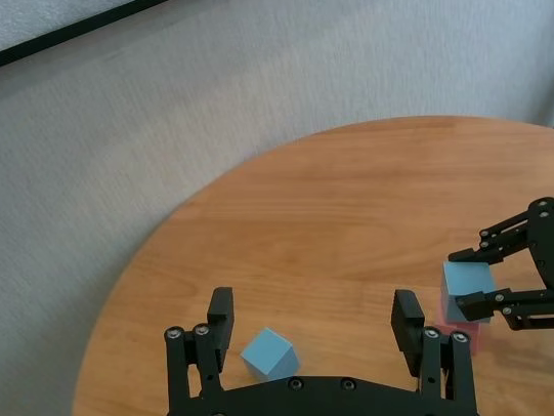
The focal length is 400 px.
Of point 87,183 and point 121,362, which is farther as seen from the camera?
point 87,183

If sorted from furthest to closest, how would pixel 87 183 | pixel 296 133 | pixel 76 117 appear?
1. pixel 296 133
2. pixel 87 183
3. pixel 76 117

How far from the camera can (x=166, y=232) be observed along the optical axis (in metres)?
0.509

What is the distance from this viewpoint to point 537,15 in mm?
1146

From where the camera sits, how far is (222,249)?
1.493 ft

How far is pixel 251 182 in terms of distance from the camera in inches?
21.50

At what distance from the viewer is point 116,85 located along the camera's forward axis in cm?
44.5

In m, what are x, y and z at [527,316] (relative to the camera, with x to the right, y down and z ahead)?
(0.145, 0.063, 0.228)

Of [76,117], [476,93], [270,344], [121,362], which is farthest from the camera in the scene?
[476,93]

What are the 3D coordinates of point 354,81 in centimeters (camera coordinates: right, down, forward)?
(13.8, -22.5, 70.4)

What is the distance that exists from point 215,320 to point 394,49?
0.731 metres

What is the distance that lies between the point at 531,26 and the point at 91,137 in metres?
1.270

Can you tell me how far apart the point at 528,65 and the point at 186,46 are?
1200mm

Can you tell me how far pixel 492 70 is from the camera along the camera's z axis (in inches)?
41.63

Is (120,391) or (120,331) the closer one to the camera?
(120,391)

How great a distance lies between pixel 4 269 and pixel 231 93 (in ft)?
1.111

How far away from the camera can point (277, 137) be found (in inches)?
24.71

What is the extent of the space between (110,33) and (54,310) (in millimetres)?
325

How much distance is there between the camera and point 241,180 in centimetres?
55.5

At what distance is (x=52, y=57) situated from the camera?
39.7 cm

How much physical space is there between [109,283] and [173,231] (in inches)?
4.26

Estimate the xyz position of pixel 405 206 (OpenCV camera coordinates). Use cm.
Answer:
(13.9, -0.2, 43.2)
